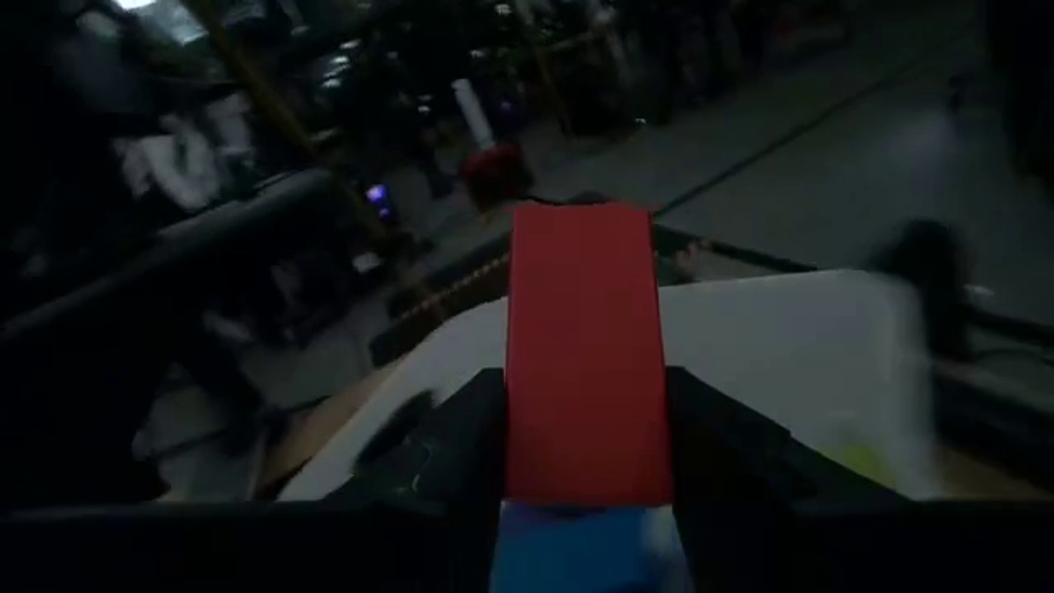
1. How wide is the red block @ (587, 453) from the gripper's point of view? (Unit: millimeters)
Around 28 mm, I'd say.
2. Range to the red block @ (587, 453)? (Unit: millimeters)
The depth is 87 mm.
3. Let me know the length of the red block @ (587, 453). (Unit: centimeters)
Maybe 5.7 cm.
